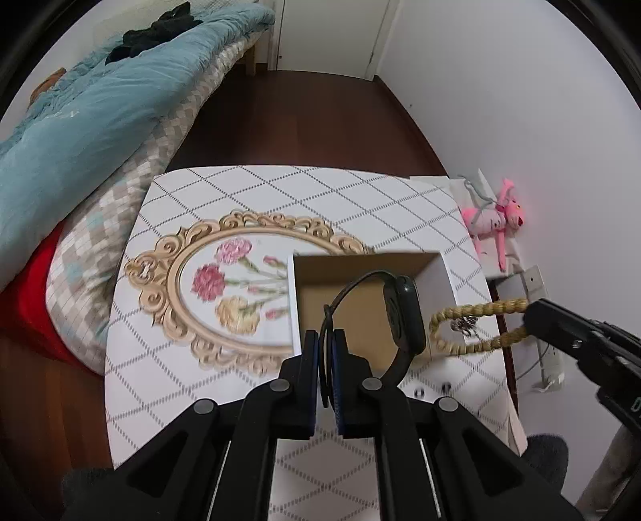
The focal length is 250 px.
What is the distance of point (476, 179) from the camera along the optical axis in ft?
2.551

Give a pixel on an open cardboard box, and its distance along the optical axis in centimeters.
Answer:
[436, 276], 27.7 centimeters

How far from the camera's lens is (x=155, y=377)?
217mm

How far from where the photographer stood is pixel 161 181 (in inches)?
13.17

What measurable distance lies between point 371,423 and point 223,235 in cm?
30.2

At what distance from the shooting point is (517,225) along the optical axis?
0.624m

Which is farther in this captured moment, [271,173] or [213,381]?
[271,173]

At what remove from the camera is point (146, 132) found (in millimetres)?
337

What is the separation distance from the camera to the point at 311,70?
160.2 cm

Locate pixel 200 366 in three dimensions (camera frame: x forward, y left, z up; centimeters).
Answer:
(23.6, 13.6, -10.5)

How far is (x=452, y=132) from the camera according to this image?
3.152 feet

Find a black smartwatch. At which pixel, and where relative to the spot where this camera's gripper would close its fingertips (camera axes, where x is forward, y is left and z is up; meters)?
(404, 316), offset (-0.009, -0.043, 0.012)

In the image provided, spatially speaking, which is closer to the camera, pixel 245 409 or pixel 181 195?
pixel 245 409

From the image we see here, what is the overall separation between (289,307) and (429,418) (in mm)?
232

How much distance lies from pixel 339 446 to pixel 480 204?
34.91 inches

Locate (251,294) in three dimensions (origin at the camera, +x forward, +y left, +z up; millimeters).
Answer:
(283, 84, -27)

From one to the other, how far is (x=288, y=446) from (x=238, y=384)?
0.288ft

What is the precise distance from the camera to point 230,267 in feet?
0.962

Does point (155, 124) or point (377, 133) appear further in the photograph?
point (377, 133)

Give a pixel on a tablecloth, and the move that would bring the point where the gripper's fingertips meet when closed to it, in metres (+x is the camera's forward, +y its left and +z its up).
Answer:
(360, 196), offset (0.251, -0.063, 0.157)
